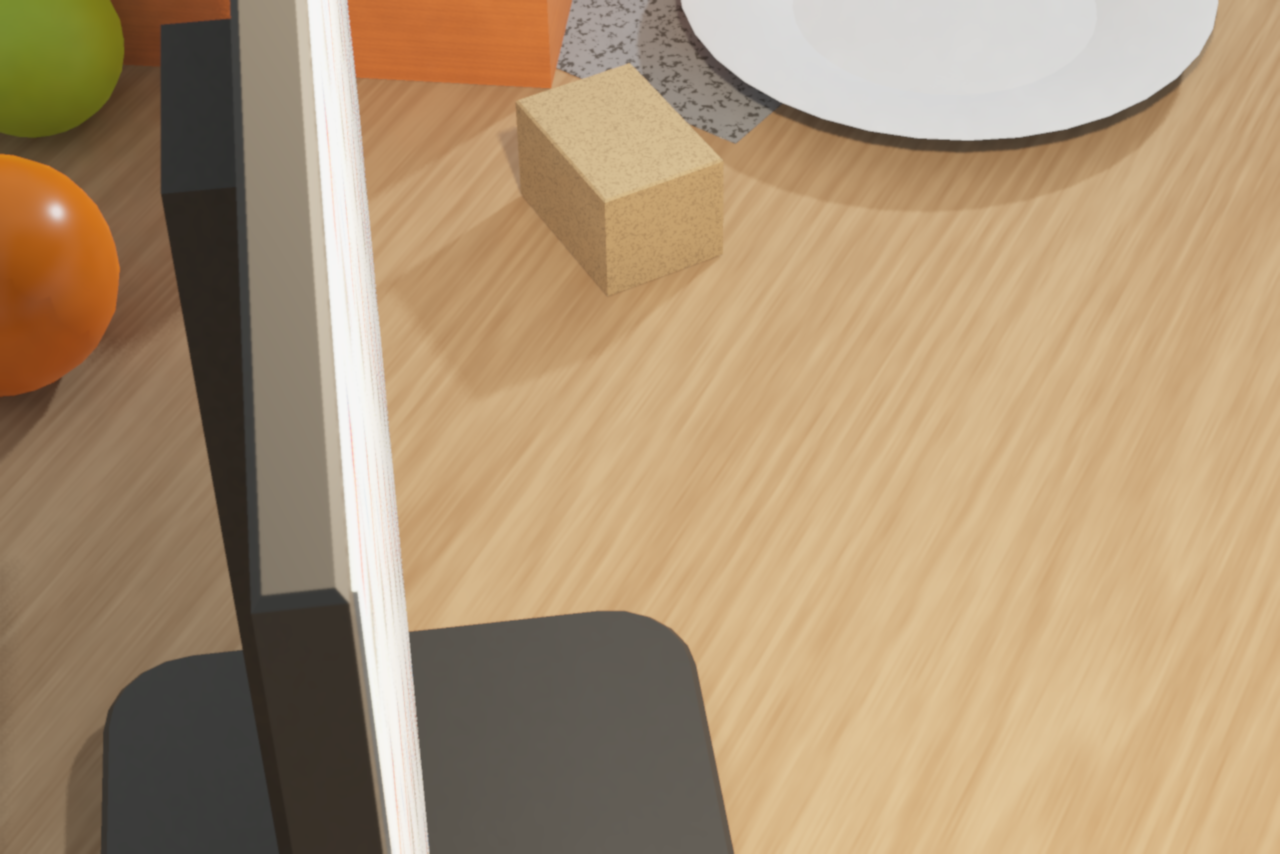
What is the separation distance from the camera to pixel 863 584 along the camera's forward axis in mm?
785

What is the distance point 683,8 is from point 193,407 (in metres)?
0.259

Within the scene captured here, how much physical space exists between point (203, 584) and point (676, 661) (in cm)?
15.0

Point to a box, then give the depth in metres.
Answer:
(620,178), 0.865 metres

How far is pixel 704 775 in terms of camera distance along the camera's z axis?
0.719 m

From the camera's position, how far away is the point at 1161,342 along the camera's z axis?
864mm

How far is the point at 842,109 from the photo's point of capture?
0.936 metres

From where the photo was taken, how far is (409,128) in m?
0.957

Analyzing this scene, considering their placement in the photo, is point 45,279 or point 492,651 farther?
point 45,279

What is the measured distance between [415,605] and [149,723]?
90 mm

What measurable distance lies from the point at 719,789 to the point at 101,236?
277 millimetres

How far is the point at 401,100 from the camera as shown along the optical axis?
970 millimetres

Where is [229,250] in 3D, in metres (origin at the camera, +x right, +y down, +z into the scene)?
(-0.077, -0.033, 0.486)

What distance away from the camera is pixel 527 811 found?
0.711 metres

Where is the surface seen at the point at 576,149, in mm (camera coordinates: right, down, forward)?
(-21, -94, 877)

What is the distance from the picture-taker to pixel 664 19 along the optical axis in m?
1.005

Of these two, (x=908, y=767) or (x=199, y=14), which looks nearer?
(x=908, y=767)

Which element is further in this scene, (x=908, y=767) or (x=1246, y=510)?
(x=1246, y=510)
